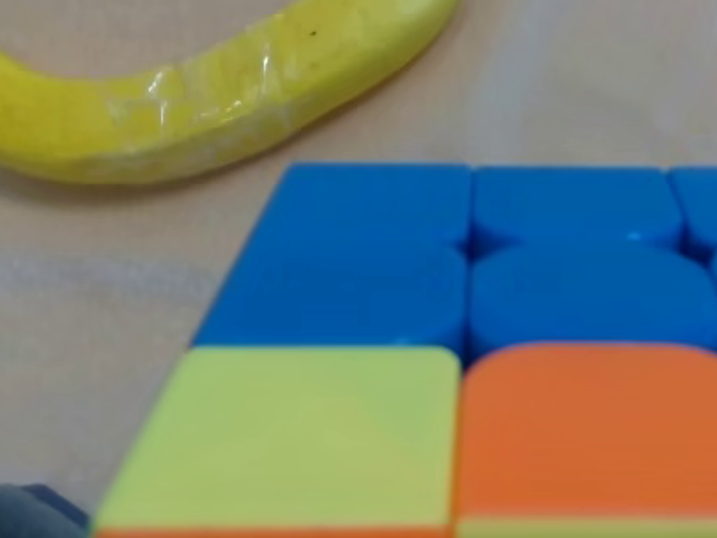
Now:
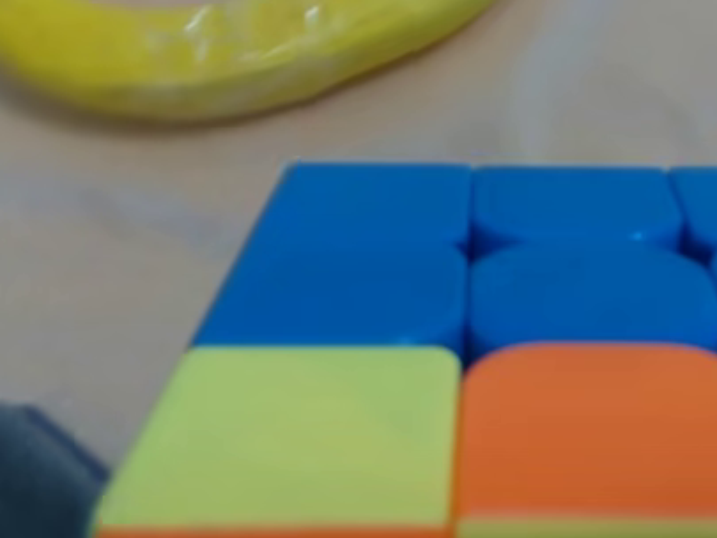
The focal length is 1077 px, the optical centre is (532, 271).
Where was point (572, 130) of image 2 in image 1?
[539, 144]
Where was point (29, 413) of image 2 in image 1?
[37, 491]
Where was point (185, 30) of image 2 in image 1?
[146, 94]
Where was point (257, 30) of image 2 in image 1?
[215, 86]
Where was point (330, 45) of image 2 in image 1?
[288, 91]
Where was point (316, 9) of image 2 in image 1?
[269, 58]
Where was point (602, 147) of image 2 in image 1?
[571, 158]
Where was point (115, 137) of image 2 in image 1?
[93, 207]
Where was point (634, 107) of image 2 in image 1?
[598, 114]
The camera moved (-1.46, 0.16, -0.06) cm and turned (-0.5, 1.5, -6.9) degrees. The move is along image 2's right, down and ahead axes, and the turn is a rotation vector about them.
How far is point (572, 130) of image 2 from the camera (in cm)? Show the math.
Match in image 1: (539, 144)
Lens distortion: small
Without the rotation = (539, 144) rotated by (0.5, -1.5, 6.9) degrees = (527, 135)
Parallax in x = 527 - 572 = -45 px
Pixels from centre = 527 - 532 = -5 px
Depth = (focal length · move right - pixels from centre · move ahead) / parallax = (1077 · (-1.46) - (-5) · (-0.06)) / (-45) = (-1572.42 - 0.3) / (-45) = -1572.72 / (-45) = 34.9 cm
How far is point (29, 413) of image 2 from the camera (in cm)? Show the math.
Match in image 1: (37, 491)
Lens distortion: small
Without the rotation = (37, 491) rotated by (0.5, -1.5, 6.9) degrees = (-19, 421)
Parallax in x = -19 - 29 = -48 px
Pixels from centre = -19 - 532 = -551 px
Depth = (focal length · move right - pixels from centre · move ahead) / parallax = (1077 · (-1.46) - (-551) · (-0.06)) / (-48) = (-1572.42 - 33.06) / (-48) = -1605.48 / (-48) = 33.4 cm
